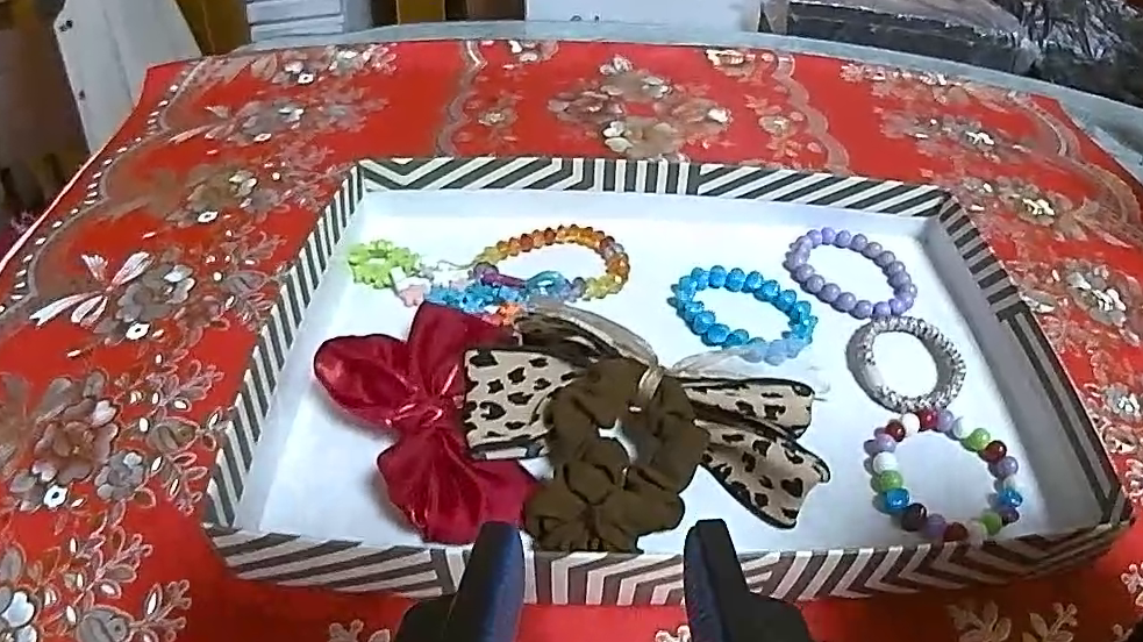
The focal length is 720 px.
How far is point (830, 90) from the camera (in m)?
0.552
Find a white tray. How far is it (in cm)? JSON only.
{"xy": [299, 508], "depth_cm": 24.4}
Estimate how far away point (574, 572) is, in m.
0.205
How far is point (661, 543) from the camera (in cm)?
24.1
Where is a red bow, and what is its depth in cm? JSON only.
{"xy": [408, 387], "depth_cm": 25.8}
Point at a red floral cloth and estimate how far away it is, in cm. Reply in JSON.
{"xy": [27, 582], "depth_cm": 20.7}
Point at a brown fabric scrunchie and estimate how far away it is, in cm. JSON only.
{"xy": [602, 498], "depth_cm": 22.9}
